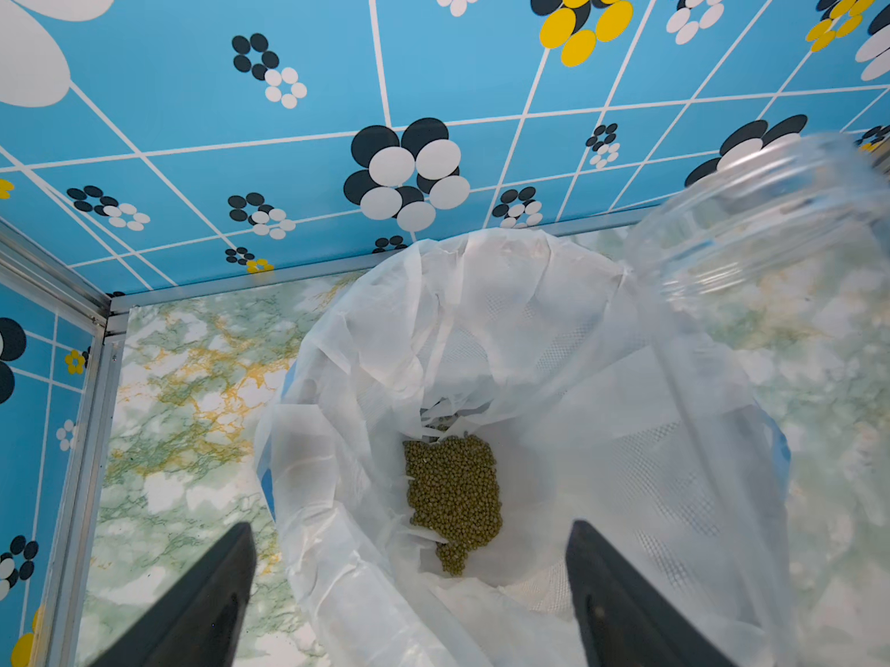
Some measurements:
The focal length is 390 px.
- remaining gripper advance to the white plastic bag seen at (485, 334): 21.3 cm
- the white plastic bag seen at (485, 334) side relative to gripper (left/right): right
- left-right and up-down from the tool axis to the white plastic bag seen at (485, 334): right by 6.7 cm; down by 6.0 cm
